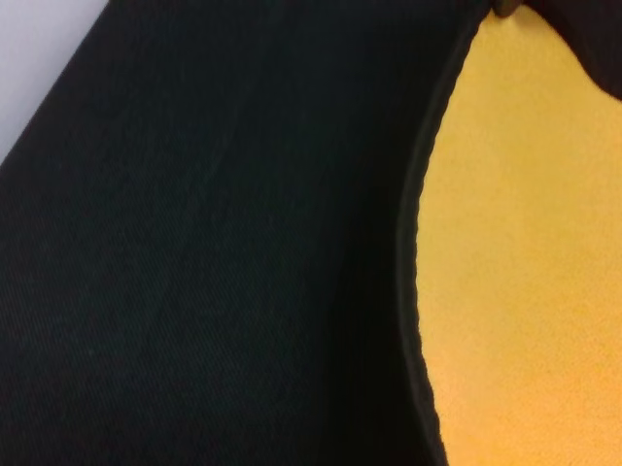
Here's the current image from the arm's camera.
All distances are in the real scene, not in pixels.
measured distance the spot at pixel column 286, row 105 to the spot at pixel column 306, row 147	3.4 cm.
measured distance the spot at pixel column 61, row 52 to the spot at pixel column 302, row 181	18.8 cm.
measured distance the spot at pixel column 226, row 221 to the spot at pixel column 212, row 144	5.4 cm.
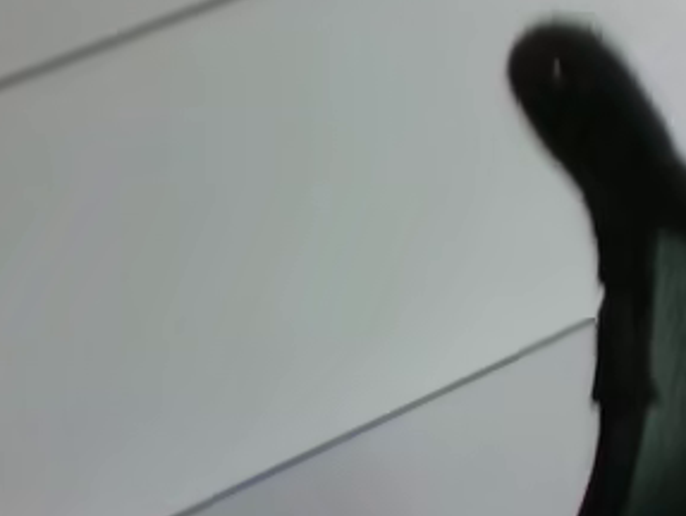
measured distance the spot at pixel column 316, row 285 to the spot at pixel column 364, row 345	8.3 cm.
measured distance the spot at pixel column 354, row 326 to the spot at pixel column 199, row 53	25.6 cm.
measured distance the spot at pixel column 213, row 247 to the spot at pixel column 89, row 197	8.4 cm.
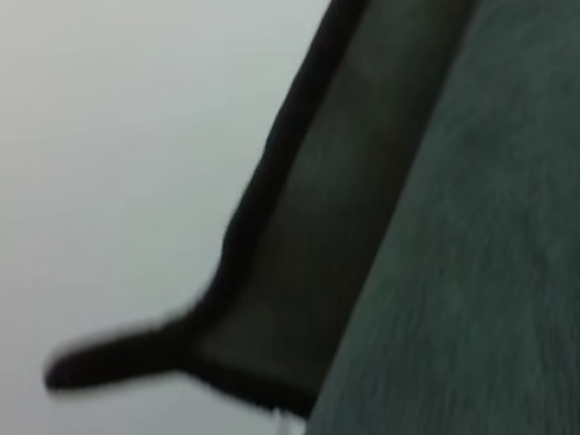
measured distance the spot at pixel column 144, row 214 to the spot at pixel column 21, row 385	10.0 cm.
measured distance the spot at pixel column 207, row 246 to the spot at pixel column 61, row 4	14.1 cm.
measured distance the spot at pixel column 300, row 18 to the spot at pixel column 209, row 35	5.6 cm.
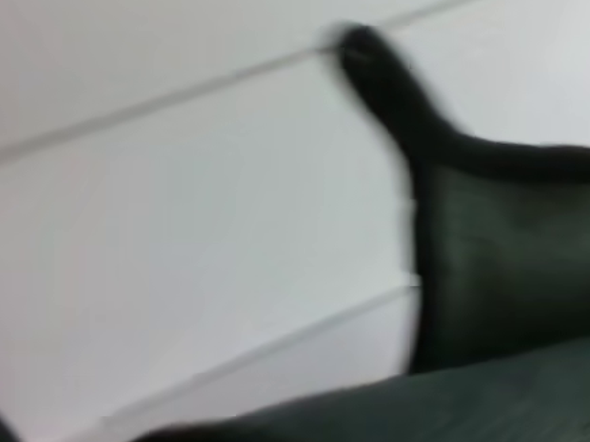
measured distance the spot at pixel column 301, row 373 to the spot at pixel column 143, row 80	41.3 cm.
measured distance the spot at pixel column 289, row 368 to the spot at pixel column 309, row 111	32.8 cm.
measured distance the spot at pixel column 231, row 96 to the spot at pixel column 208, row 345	33.3 cm.
